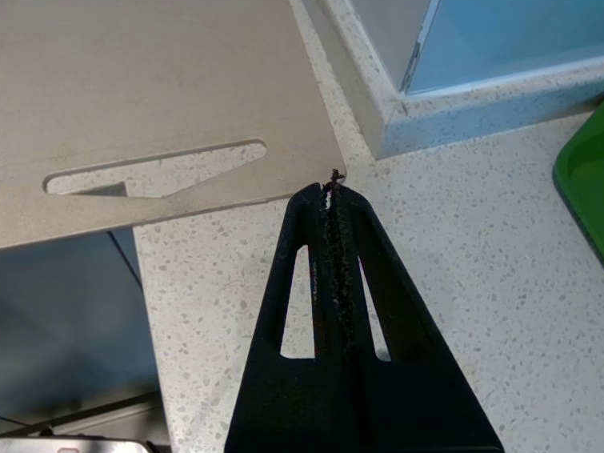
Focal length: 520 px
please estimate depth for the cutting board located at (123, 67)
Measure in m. Roughly 0.385 m.
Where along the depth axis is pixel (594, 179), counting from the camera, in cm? Its depth is about 36.8 cm.
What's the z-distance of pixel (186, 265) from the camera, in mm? Depth: 323 mm.
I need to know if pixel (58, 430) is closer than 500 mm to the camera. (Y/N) N.
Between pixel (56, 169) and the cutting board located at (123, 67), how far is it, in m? Around 0.097 m, point to point.
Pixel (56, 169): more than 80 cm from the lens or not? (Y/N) N.
